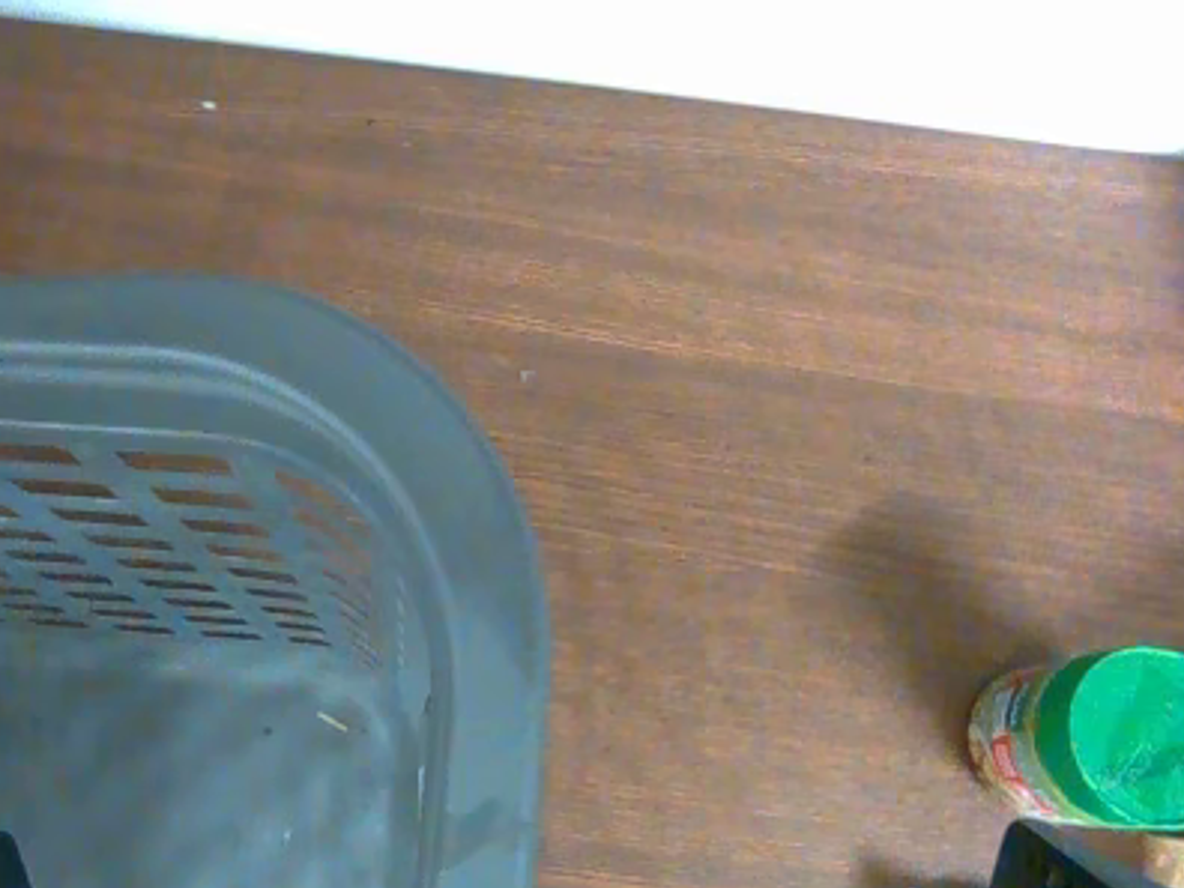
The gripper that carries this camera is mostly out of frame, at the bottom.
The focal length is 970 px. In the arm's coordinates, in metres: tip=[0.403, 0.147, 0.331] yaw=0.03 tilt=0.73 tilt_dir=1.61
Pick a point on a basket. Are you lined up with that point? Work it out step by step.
Basket: pixel (52, 566)
Spot straight below the gripper: (512, 857)
Error right in the picture ≈ -0.150 m
Error up in the picture ≈ 0.081 m
Picture right, in the arm's axes = (cos(yaw), sin(yaw)) = (cos(0.03), sin(0.03)) = (1.000, 0.030)
Picture up, in the arm's axes = (-sin(yaw), cos(yaw)) = (-0.030, 1.000)
Move = error right × picture right + error up × picture up = -0.150 × (1.000, 0.030) + 0.081 × (-0.030, 1.000) = (-0.152, 0.076) m
Goal = tip + move = (0.403, 0.147) + (-0.152, 0.076) = (0.251, 0.223) m
Distance to move = √((-0.152)² + 0.076²) = 0.170 m
Lined up (within 0.02 m)? 0.170 ≥ 0.02, so no
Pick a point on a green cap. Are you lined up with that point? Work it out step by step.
Green cap: pixel (1143, 734)
Spot straight below the gripper: (512, 857)
Error right in the picture ≈ 0.230 m
Error up in the picture ≈ 0.034 m
Picture right, in the arm's axes = (cos(yaw), sin(yaw)) = (cos(0.03), sin(0.03)) = (1.000, 0.030)
Picture up, in the arm's axes = (-sin(yaw), cos(yaw)) = (-0.030, 1.000)
Move = error right × picture right + error up × picture up = 0.230 × (1.000, 0.030) + 0.034 × (-0.030, 1.000) = (0.229, 0.041) m
Goal = tip + move = (0.403, 0.147) + (0.229, 0.041) = (0.632, 0.188) m
Distance to move = √(0.229² + 0.041²) = 0.233 m
Lined up (within 0.02 m)? 0.233 ≥ 0.02, so no
